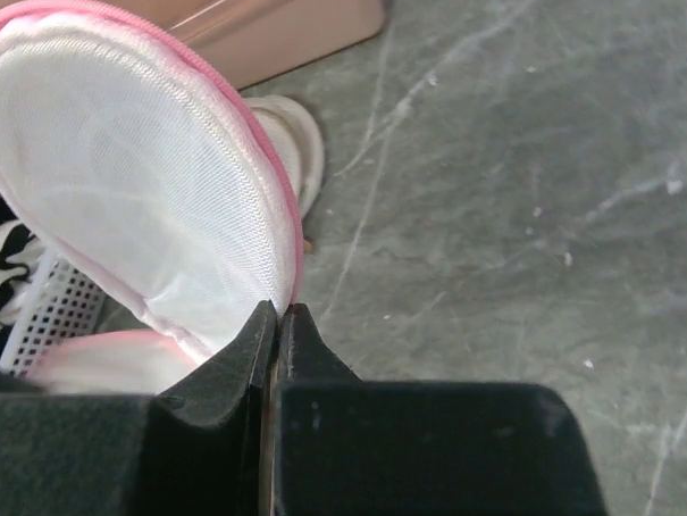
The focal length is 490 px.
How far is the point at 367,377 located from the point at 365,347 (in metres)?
0.023

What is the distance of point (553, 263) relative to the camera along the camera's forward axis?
1.106ft

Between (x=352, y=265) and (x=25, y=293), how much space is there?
31.5 cm

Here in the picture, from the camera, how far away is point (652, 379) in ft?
0.969

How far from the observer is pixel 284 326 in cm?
12.1

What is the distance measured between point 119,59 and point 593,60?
35.7cm

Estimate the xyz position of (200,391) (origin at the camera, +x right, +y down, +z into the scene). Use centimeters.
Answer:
(-2.3, 2.2, 7.8)

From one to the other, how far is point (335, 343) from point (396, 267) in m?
0.076

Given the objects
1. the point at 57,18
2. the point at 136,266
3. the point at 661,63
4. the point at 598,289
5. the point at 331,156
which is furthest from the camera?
the point at 331,156

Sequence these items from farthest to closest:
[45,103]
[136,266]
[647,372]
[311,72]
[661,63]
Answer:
[311,72], [661,63], [647,372], [136,266], [45,103]

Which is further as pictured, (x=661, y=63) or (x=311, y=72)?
(x=311, y=72)

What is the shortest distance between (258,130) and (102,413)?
0.095 meters

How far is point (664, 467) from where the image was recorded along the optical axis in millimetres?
281

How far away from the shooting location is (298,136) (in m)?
0.441

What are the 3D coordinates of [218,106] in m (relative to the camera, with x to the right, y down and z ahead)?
(-0.029, -0.035, 0.112)

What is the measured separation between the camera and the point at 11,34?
0.390 ft

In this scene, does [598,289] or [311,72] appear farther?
[311,72]

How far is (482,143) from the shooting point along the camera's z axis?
38.5 cm

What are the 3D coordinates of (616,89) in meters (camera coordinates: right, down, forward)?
(0.188, -0.117, 0.353)

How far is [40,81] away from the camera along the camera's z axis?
130 millimetres

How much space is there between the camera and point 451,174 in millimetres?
388

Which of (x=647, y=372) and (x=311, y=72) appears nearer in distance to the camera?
(x=647, y=372)
